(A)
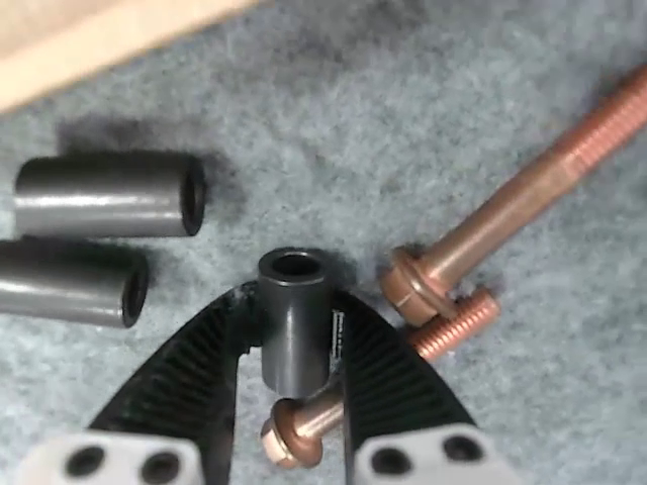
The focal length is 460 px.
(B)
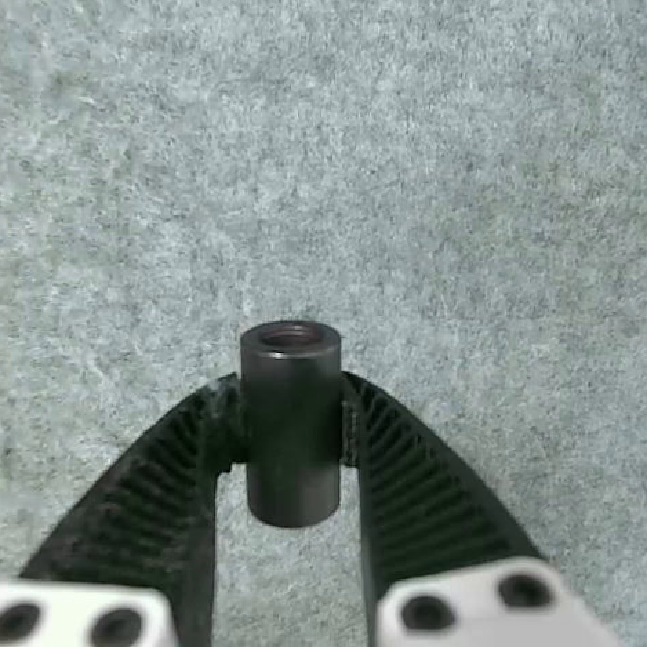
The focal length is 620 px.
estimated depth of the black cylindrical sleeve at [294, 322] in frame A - 4 inches
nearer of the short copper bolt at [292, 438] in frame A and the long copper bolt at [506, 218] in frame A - The long copper bolt
